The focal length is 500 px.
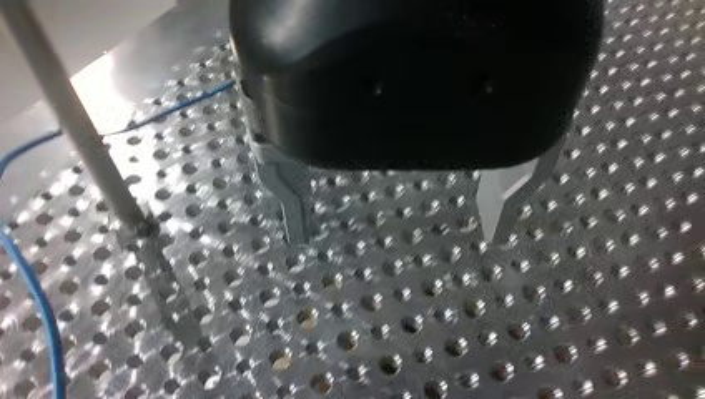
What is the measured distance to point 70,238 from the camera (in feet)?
0.791

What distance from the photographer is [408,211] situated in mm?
248

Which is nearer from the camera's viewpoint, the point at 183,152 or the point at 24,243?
the point at 24,243

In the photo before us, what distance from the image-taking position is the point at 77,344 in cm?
21.1

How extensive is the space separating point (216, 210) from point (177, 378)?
0.272ft

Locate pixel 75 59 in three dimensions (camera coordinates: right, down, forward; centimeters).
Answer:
(-18.0, -10.0, 32.4)

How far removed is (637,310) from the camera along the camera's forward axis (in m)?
0.218

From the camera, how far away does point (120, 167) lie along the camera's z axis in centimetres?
26.7

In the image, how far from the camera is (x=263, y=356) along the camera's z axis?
0.207m

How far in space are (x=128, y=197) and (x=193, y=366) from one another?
8.3 centimetres

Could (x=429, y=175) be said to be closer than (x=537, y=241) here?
No

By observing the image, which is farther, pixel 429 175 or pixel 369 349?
pixel 429 175

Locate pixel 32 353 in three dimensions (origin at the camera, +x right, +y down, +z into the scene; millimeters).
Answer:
(-134, 57, 208)

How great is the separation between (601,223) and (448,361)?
0.346 ft

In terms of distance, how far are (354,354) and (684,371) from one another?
132mm

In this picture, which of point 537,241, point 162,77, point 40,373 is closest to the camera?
point 40,373

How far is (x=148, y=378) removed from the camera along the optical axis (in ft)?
0.664

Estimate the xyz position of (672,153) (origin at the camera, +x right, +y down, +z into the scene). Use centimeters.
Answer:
(16.8, -3.3, 27.1)

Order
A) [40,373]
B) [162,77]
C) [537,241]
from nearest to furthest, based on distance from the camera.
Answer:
[40,373]
[537,241]
[162,77]

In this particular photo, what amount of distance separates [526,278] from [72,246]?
0.211m

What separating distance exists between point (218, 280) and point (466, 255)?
114 millimetres

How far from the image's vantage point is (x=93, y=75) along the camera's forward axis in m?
0.312

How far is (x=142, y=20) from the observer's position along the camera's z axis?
347 mm
